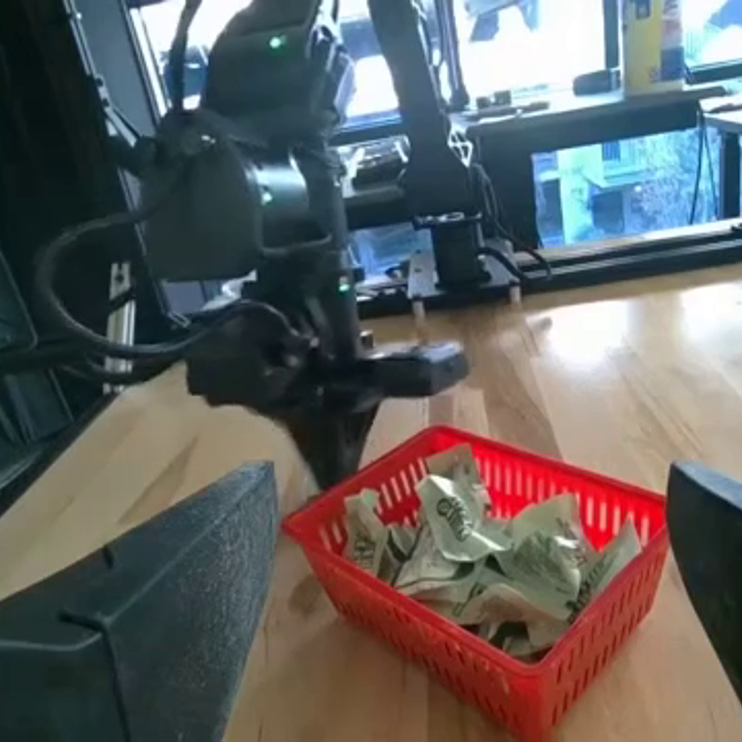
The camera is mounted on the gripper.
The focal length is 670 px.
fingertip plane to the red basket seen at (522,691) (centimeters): 8
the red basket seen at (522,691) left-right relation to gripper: right
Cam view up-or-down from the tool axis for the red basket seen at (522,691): down
